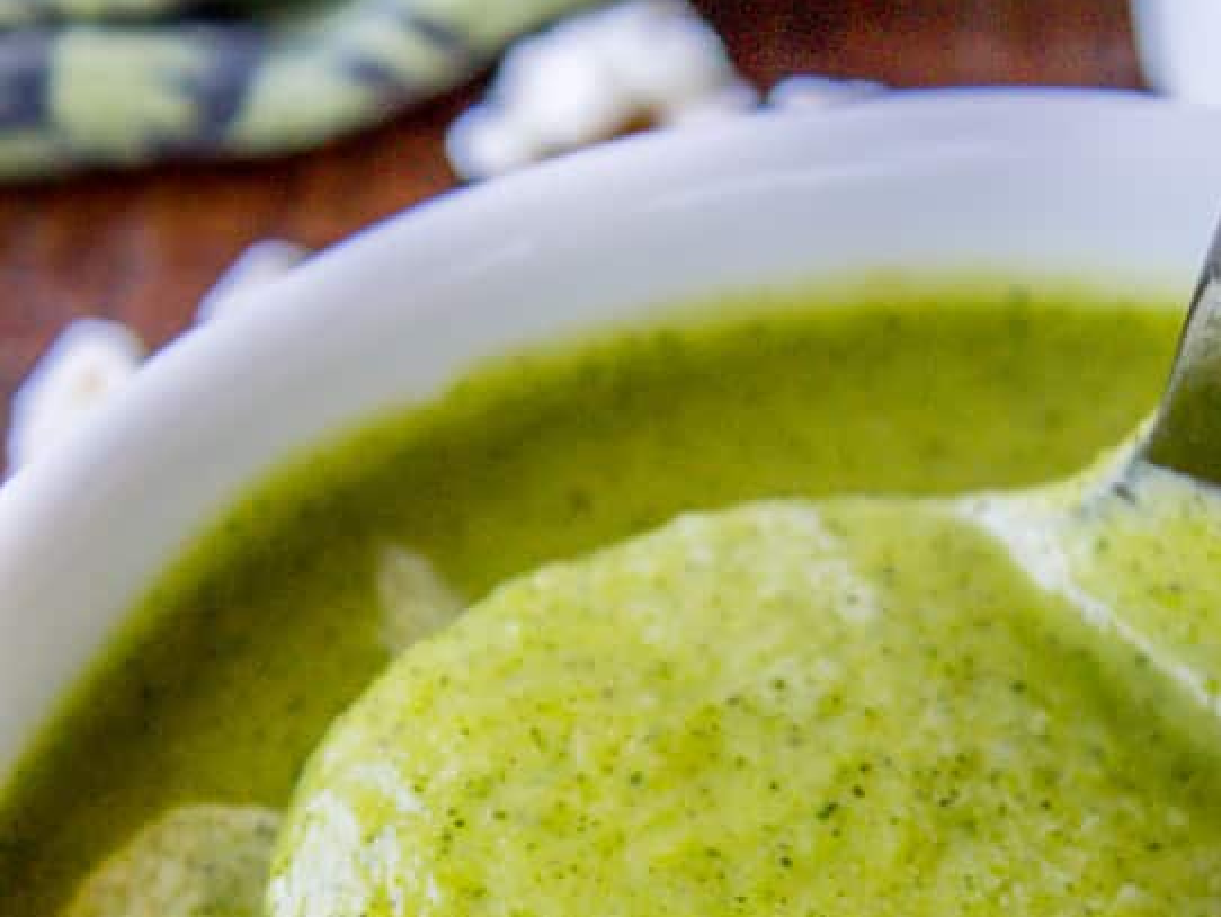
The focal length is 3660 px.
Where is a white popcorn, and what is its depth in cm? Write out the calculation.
Location: (598, 84)
Edge pixels: (447, 136), (722, 43)
Size in pixels = √((722 - 447)² + (136 - 43)²) = 290 px
Actual size ≈ 2.5 cm
Depth = focal length × actual size / size in pixels = 3660 × 2.5 / 290 = 31.6 cm
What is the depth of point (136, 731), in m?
0.260
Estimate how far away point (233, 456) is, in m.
0.265
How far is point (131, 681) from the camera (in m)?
0.261
